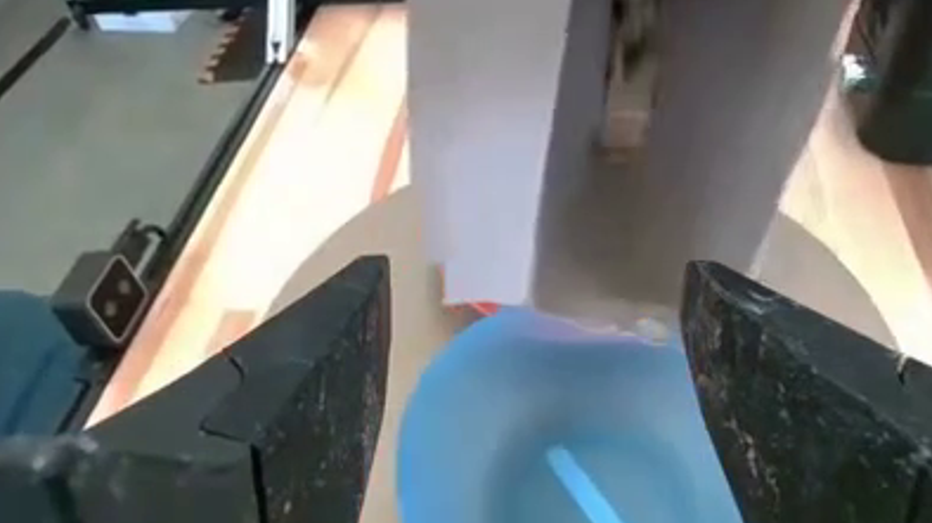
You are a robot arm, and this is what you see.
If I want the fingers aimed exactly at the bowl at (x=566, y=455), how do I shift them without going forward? 3.9 cm to the right, then 23.0 cm down
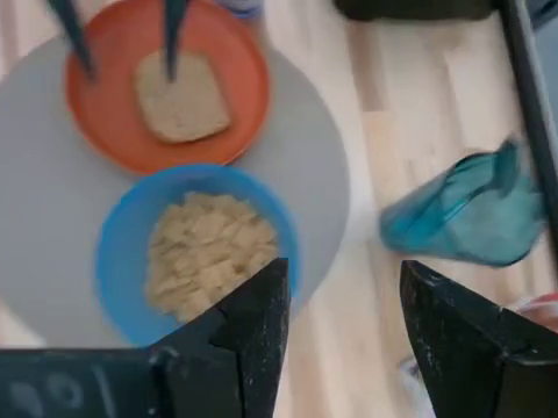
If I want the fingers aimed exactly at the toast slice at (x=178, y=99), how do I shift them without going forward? 15.0 cm to the left, then 2.9 cm up
